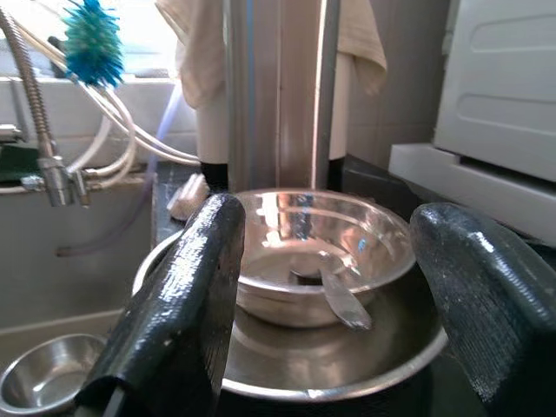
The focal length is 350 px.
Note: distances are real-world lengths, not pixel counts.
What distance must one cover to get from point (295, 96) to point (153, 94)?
26.8cm

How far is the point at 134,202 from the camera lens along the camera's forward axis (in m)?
0.51

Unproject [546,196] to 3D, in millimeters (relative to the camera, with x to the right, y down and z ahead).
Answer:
(289, -4, 371)

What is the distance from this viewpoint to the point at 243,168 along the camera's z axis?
36.3cm

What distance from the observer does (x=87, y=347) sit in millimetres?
462

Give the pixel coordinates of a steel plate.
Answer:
[382,361]

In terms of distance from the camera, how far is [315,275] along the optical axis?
0.23 meters

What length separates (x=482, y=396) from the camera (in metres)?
0.07

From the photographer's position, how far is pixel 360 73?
0.48 m

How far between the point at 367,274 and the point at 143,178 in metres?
0.37

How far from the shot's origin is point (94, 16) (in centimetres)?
35.5

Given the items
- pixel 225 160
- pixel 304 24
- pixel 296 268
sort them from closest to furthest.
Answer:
pixel 296 268 → pixel 304 24 → pixel 225 160

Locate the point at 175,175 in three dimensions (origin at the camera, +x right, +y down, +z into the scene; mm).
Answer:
(-146, -36, 491)

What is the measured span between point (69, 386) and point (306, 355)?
39.9 cm

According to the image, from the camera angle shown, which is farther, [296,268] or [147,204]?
[147,204]

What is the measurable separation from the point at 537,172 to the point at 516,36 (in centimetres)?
15.8

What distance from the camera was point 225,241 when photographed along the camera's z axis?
73 mm

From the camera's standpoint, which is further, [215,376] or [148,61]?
[148,61]
